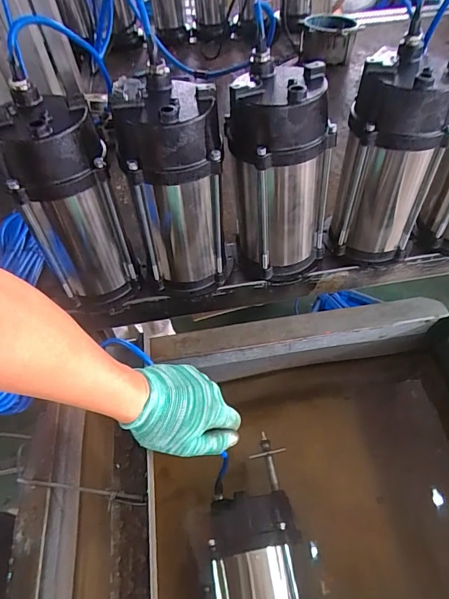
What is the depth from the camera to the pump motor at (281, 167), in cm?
53.0
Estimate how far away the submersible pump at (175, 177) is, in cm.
52.1
